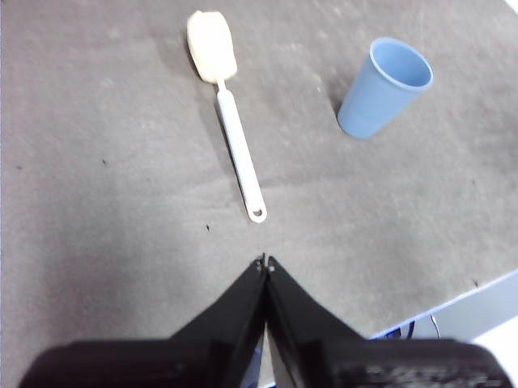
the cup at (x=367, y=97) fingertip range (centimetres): 35.7
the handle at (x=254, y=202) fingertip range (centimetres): 25.1
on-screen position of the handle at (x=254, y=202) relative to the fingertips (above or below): above
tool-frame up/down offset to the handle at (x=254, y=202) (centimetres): down 7.0
